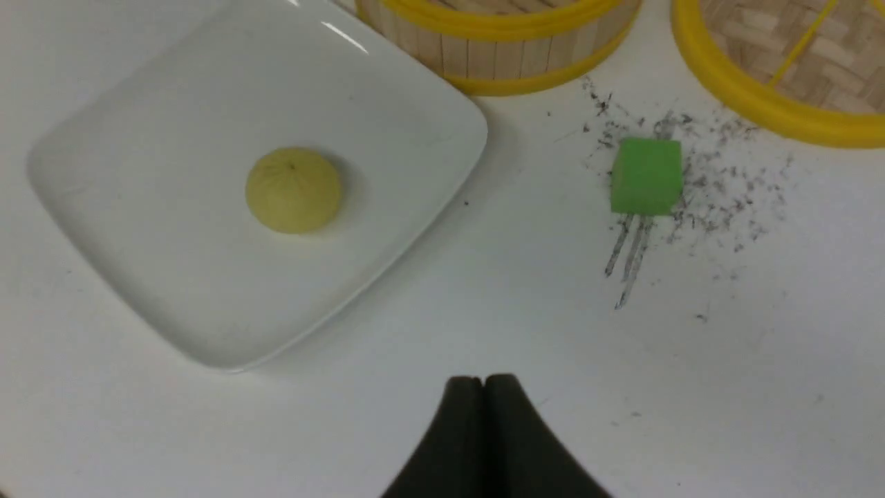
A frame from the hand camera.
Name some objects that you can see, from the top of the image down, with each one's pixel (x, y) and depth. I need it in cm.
bamboo steamer basket: [482, 47]; 40.2 cm
bamboo steamer basket: [813, 71]; 41.2 cm
yellow round object: [551, 79]; 43.7 cm
yellow round object: [761, 104]; 41.4 cm
green block: [647, 180]; 37.2 cm
white square plate: [146, 180]; 41.8 cm
yellow round object: [293, 190]; 36.5 cm

